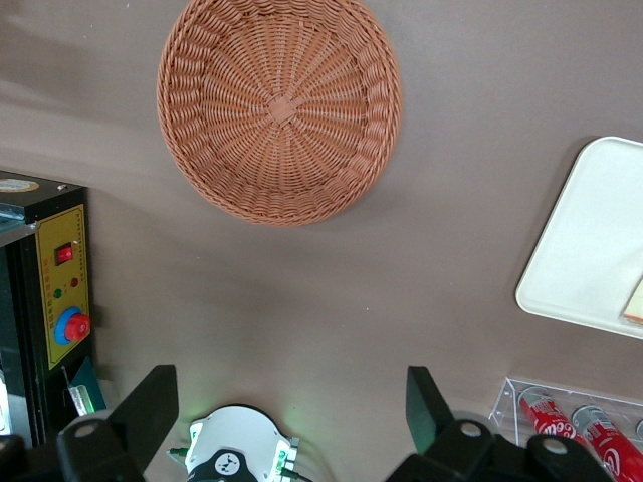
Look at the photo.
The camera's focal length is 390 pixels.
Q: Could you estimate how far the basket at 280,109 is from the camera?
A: 506 mm.
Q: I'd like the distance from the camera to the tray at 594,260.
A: I'd estimate 560 mm.
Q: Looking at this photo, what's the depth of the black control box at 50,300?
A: The black control box at 50,300 sits about 534 mm away.
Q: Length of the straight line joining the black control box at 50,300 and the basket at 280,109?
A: approx 409 mm
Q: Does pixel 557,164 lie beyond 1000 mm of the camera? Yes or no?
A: no
